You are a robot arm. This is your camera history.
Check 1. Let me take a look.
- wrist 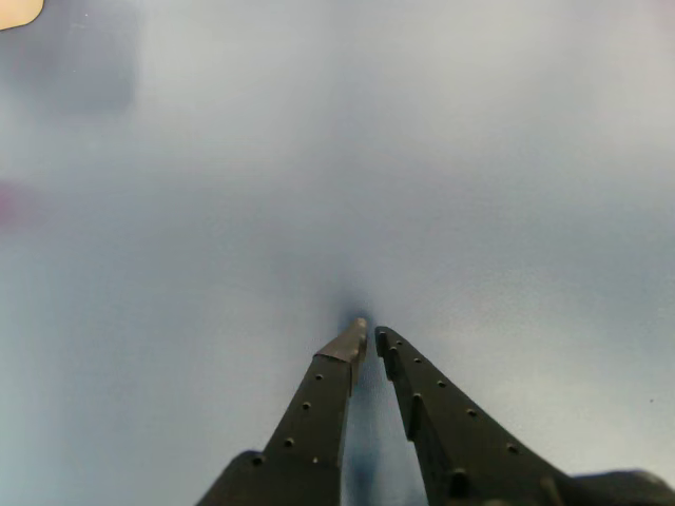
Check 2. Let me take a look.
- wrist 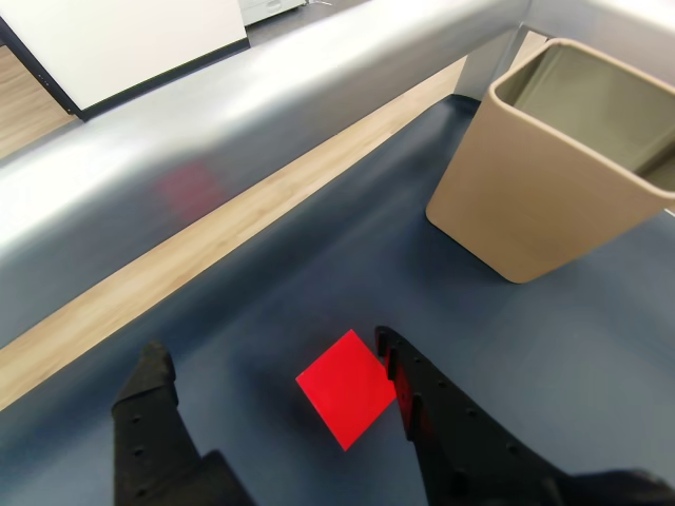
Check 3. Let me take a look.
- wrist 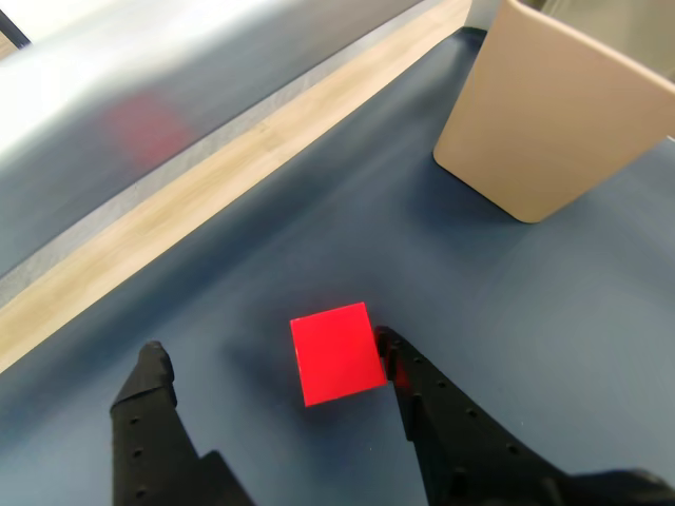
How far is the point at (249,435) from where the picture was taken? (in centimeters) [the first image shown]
approx. 14.0 cm
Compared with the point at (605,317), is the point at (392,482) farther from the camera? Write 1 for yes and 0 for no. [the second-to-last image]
0
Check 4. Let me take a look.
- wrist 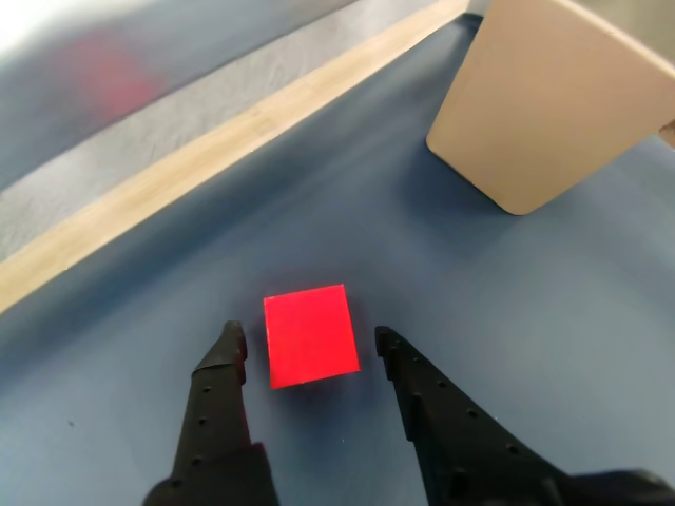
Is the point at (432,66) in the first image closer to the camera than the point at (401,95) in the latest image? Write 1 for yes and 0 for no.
1
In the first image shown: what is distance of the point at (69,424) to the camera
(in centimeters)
approx. 14.3 cm
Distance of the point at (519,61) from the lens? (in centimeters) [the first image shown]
approx. 16.2 cm
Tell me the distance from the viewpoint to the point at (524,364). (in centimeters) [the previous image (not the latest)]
approx. 17.1 cm
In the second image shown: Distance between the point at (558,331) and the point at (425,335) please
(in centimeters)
approx. 7.4 cm
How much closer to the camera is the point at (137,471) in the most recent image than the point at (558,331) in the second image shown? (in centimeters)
9.1 cm
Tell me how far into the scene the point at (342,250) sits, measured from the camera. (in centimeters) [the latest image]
approx. 18.6 cm
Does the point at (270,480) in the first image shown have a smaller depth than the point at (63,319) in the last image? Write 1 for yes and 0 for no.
1
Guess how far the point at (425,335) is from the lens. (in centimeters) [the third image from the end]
approx. 22.8 cm
